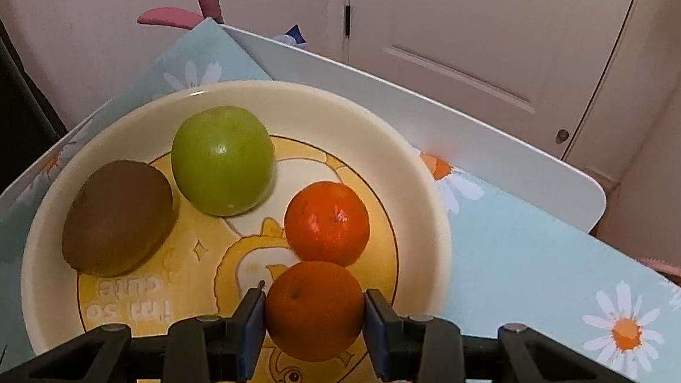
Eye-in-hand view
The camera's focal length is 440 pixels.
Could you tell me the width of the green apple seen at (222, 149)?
2 in.
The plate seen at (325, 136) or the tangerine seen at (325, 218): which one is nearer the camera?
The tangerine.
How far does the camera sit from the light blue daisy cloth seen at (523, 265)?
8 in.
